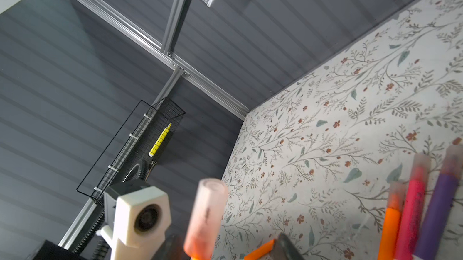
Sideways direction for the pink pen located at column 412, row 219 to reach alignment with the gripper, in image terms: left.
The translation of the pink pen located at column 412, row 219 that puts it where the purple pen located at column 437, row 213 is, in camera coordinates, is 13 mm right, 12 mm up and 16 mm back.
